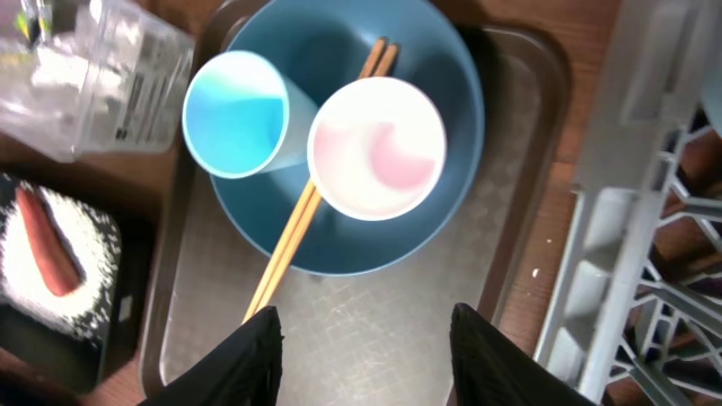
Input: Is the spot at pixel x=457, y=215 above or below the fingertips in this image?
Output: above
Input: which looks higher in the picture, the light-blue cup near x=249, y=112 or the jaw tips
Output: the light-blue cup near x=249, y=112
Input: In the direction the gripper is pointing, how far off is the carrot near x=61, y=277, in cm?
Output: 23.8 cm
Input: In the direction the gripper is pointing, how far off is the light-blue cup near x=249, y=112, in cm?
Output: 21.2 cm
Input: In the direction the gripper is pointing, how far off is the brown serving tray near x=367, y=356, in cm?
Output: 14.9 cm
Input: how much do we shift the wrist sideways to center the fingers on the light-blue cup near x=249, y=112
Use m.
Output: left by 0.085 m
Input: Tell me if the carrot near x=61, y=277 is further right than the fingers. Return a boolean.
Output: false
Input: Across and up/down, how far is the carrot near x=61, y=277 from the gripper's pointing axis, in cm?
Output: left by 31.2 cm and down by 15.9 cm
